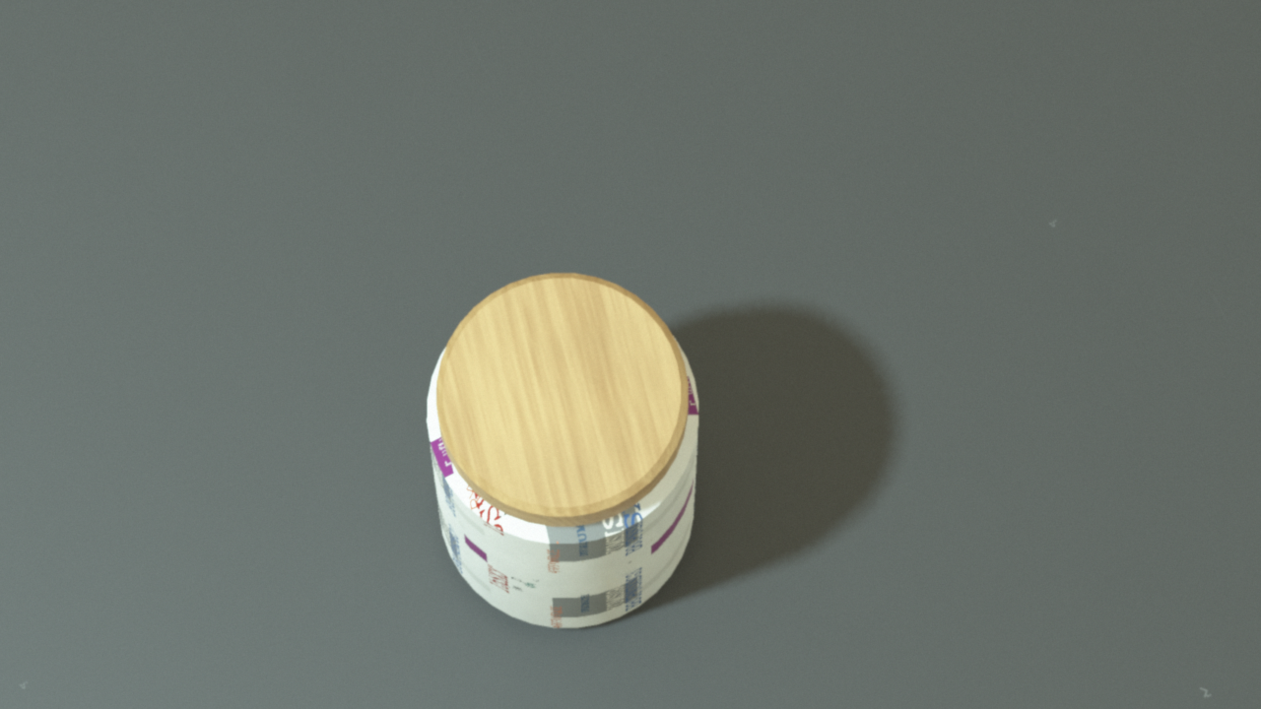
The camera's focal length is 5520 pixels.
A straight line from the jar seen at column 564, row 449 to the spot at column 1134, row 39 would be 0.26 m long.
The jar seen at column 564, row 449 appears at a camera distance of 1.43 m.
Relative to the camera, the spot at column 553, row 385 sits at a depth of 1.43 m.
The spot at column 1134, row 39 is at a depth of 1.59 m.
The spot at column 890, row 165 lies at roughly 1.58 m from the camera.
